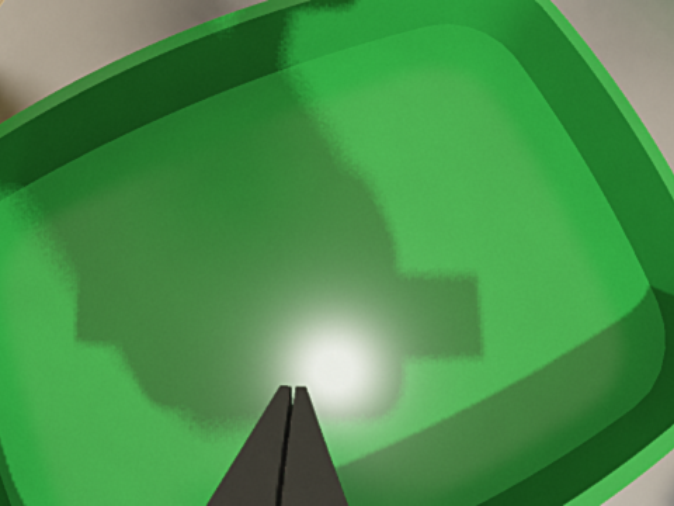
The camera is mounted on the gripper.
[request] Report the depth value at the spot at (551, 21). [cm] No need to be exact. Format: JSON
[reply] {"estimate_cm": 11}
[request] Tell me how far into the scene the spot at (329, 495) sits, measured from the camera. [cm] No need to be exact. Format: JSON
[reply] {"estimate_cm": 7}
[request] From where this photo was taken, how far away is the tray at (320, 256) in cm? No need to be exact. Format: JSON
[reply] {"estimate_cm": 12}
